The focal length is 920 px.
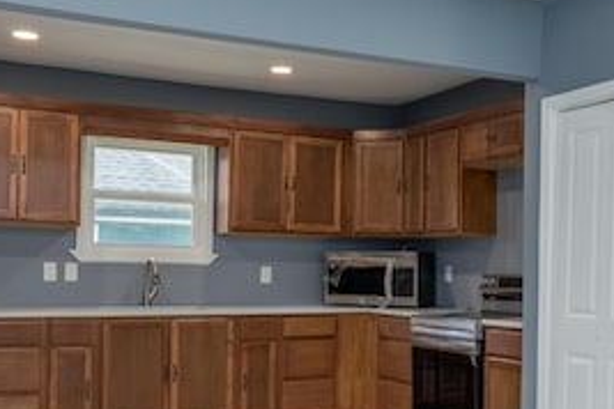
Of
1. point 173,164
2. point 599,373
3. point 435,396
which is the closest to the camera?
point 599,373

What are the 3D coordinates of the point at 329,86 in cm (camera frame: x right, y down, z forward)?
(17, -80, 637)

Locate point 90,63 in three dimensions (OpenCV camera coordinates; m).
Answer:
(-1.30, -0.85, 5.91)

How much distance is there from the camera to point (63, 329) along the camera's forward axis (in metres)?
5.46

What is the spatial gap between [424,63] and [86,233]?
2942mm

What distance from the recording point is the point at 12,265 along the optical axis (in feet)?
19.8

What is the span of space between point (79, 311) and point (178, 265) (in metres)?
0.91

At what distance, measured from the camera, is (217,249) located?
655cm

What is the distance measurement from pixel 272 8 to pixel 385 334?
2.81 meters

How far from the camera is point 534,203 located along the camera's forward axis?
14.5 feet

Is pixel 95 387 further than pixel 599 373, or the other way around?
pixel 95 387

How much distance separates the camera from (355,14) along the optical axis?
13.1 feet

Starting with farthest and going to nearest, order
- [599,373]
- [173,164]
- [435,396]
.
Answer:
[173,164], [435,396], [599,373]

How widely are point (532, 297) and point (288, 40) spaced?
1.70 metres

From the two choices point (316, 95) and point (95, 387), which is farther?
point (316, 95)

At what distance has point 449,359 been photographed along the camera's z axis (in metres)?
5.30

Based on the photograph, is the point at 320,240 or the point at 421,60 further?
the point at 320,240

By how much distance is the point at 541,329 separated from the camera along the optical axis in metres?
4.26

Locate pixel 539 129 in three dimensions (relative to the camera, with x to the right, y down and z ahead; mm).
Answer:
(1132, -365, 4386)

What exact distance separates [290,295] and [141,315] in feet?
4.65

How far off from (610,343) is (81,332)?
10.1ft

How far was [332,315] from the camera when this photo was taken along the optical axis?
20.2 ft

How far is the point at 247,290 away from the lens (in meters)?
6.63
